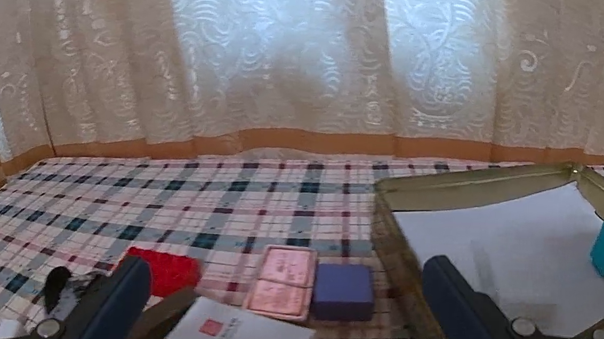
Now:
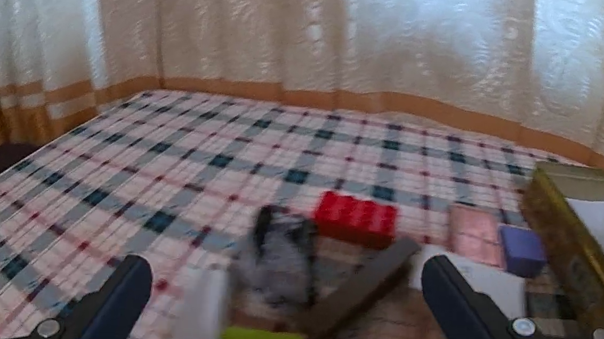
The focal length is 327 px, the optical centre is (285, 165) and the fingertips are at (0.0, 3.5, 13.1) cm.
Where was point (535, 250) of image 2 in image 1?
[358, 289]
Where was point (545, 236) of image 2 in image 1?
[389, 266]
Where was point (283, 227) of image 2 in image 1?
[74, 284]
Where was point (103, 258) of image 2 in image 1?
out of view
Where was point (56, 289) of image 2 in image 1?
out of view
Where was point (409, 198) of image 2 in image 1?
[232, 243]
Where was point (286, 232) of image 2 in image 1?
[77, 288]
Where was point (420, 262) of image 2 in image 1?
[185, 315]
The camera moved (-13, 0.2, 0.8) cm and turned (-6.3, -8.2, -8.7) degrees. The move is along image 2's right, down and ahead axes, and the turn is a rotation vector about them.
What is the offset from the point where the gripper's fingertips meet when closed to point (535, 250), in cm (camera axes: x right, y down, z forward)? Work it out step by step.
In image 1: (358, 289)
Lens distortion: too large to triangulate
Estimated depth ≈ 19.3 cm
Right of the camera ≈ 19.5 cm
Down from the camera ≈ 6.6 cm
From the fingertips = (right, down, depth) - fingertips = (19.5, 6.6, 19.3) - (0.0, 3.5, 13.1) = (19.5, 3.1, 6.2) cm
Is that point where the fingertips would close? no
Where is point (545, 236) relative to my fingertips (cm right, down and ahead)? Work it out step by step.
In image 1: (389, 266)
Lens distortion: too large to triangulate
Estimated depth ≈ 21.6 cm
Right of the camera ≈ 22.9 cm
Down from the camera ≈ 6.2 cm
From the fingertips = (right, down, depth) - fingertips = (22.9, 6.2, 21.6) - (0.0, 3.5, 13.1) = (22.9, 2.7, 8.5) cm
Is that point where the fingertips would close? no
